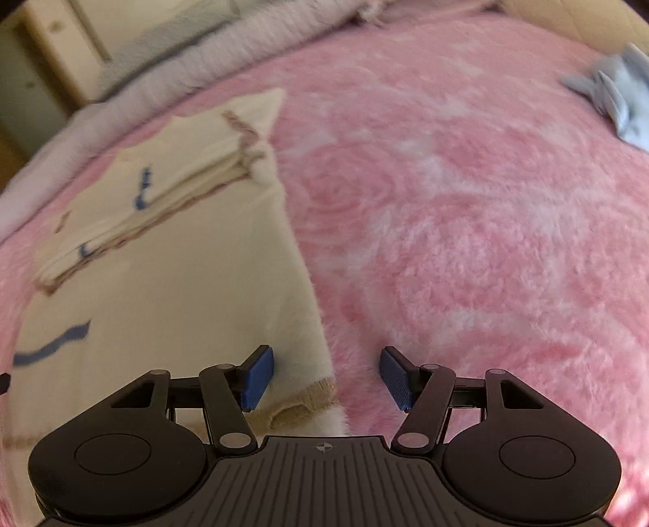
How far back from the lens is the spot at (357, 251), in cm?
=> 20.2 cm
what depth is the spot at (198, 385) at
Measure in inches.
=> 3.3 in
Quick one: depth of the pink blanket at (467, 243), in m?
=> 0.181 m
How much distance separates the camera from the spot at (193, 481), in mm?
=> 44 mm
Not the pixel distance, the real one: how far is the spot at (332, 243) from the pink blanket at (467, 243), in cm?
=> 9.2 cm
